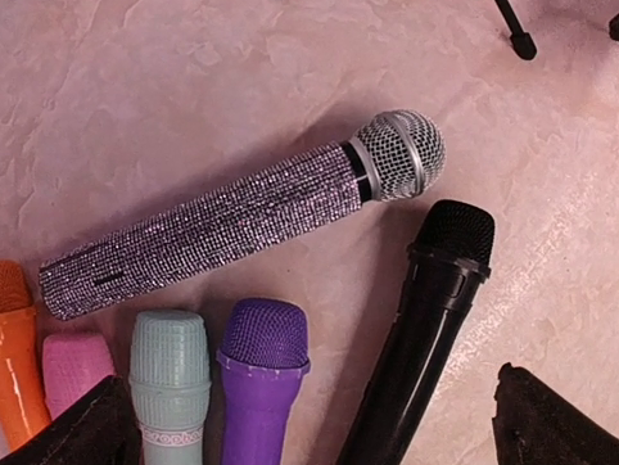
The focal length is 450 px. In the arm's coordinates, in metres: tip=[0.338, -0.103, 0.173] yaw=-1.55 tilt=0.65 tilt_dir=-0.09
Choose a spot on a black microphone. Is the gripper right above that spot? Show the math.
Black microphone: at (450, 253)
Spot straight below the gripper: (293, 328)
Offset right in the picture ~ 0.082 m
Offset up in the picture ~ 0.035 m
Picture right, in the arm's axes = (cos(yaw), sin(yaw)) = (cos(-1.55), sin(-1.55)) = (0.021, -1.000)
Picture up, in the arm's axes = (-sin(yaw), cos(yaw)) = (1.000, 0.021)
Move = offset right * picture right + offset up * picture up = 0.082 * (0.021, -1.000) + 0.035 * (1.000, 0.021) = (0.037, -0.081) m
Target = tip + move = (0.338, -0.103) + (0.037, -0.081) = (0.375, -0.184) m
Length of the move = sqrt(0.037**2 + (-0.081)**2) = 0.089 m
Lined up (within 0.02 m)? 0.089 >= 0.02, so no
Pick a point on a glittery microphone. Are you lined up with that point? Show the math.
Glittery microphone: at (392, 159)
Spot straight below the gripper: (293, 328)
Offset right in the picture ~ 0.052 m
Offset up in the picture ~ 0.084 m
Picture right, in the arm's axes = (cos(yaw), sin(yaw)) = (cos(-1.55), sin(-1.55)) = (0.021, -1.000)
Picture up, in the arm's axes = (-sin(yaw), cos(yaw)) = (1.000, 0.021)
Move = offset right * picture right + offset up * picture up = 0.052 * (0.021, -1.000) + 0.084 * (1.000, 0.021) = (0.085, -0.050) m
Target = tip + move = (0.338, -0.103) + (0.085, -0.050) = (0.423, -0.153) m
Length of the move = sqrt(0.085**2 + (-0.050)**2) = 0.099 m
Lined up (within 0.02 m)? 0.099 >= 0.02, so no
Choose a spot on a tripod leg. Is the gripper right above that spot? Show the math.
Tripod leg: at (523, 44)
Spot straight below the gripper: (293, 328)
Offset right in the picture ~ 0.169 m
Offset up in the picture ~ 0.180 m
Picture right, in the arm's axes = (cos(yaw), sin(yaw)) = (cos(-1.55), sin(-1.55)) = (0.021, -1.000)
Picture up, in the arm's axes = (-sin(yaw), cos(yaw)) = (1.000, 0.021)
Move = offset right * picture right + offset up * picture up = 0.169 * (0.021, -1.000) + 0.180 * (1.000, 0.021) = (0.184, -0.165) m
Target = tip + move = (0.338, -0.103) + (0.184, -0.165) = (0.522, -0.268) m
Length of the move = sqrt(0.184**2 + (-0.165)**2) = 0.247 m
Lined up (within 0.02 m)? 0.247 >= 0.02, so no
